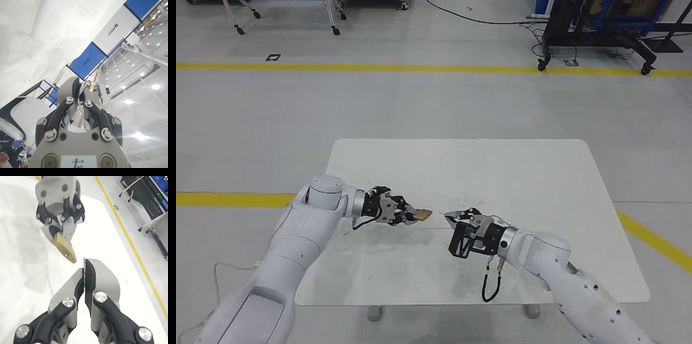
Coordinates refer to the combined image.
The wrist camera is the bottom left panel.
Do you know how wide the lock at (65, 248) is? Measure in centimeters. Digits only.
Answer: 2.1
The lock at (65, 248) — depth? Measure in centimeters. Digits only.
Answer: 19.2
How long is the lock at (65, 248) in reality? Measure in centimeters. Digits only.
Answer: 5.2
